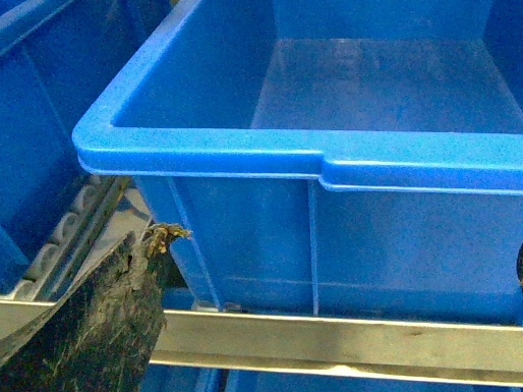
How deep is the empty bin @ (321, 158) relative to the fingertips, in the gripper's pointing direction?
0.067 m
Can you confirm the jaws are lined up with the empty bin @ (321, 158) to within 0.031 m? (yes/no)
Yes
